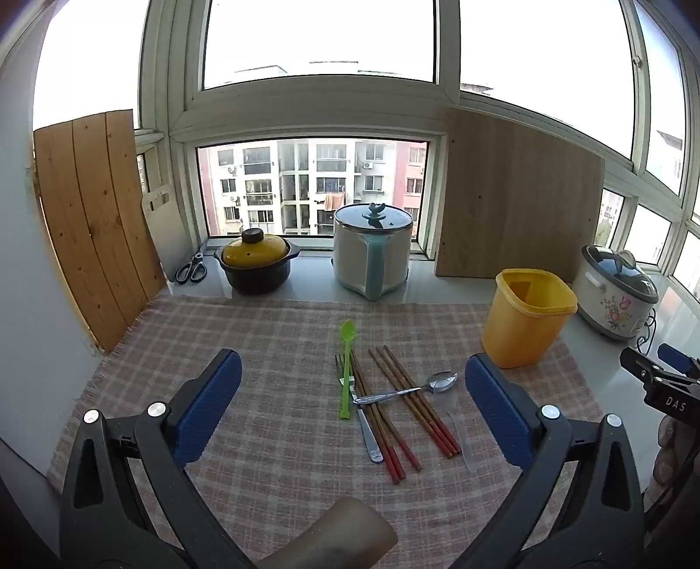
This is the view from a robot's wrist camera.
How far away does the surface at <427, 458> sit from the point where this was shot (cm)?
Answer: 26.9 cm.
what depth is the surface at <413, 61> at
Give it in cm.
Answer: 47.4 cm.
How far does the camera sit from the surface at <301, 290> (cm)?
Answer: 57.7 cm.
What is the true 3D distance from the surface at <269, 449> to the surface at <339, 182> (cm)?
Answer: 61.8 cm.
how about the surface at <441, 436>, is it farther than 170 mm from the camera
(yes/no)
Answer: Yes.
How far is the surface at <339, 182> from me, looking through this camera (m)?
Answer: 0.677 m.
